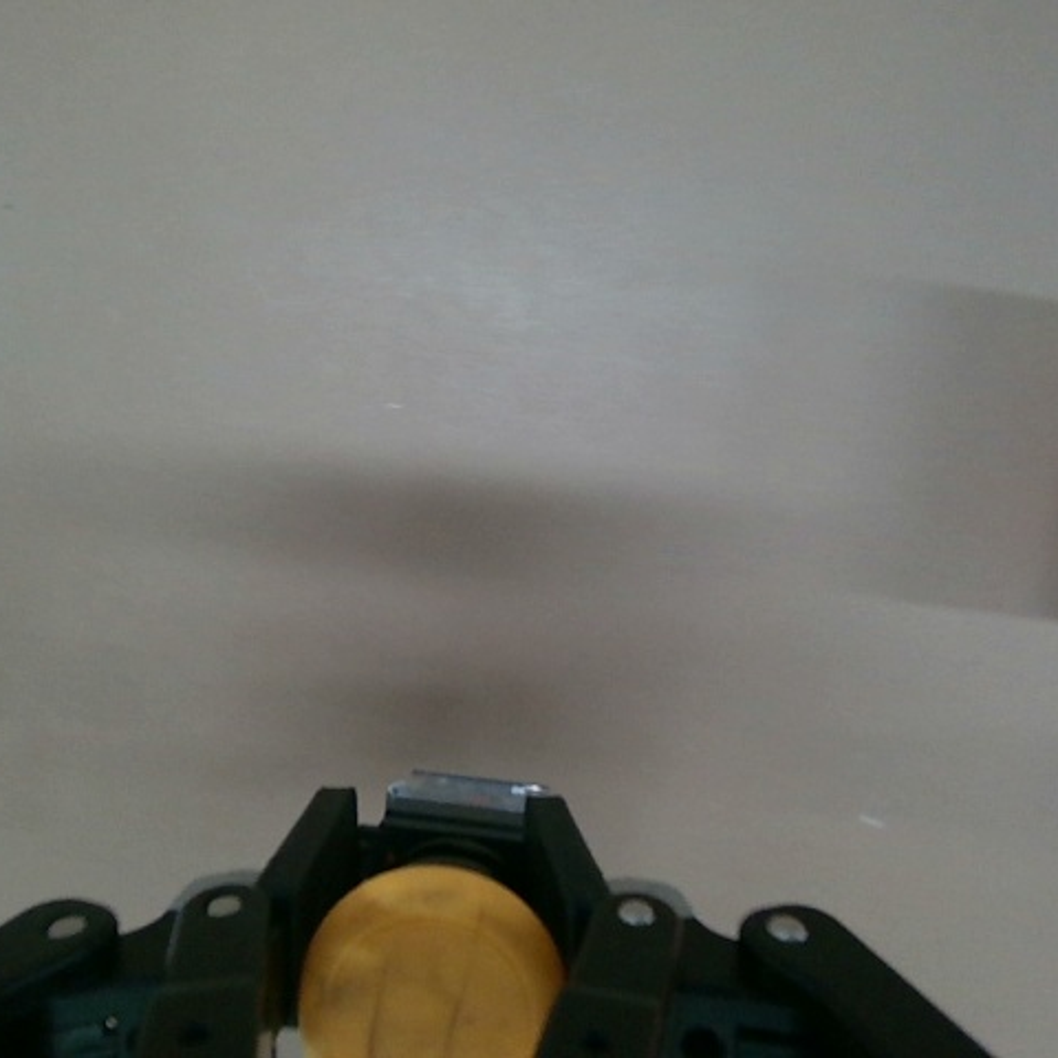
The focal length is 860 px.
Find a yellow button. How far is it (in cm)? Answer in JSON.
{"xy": [433, 964], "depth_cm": 11.9}
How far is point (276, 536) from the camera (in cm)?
30.2
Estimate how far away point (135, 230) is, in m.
0.286
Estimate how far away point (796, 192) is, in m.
0.287
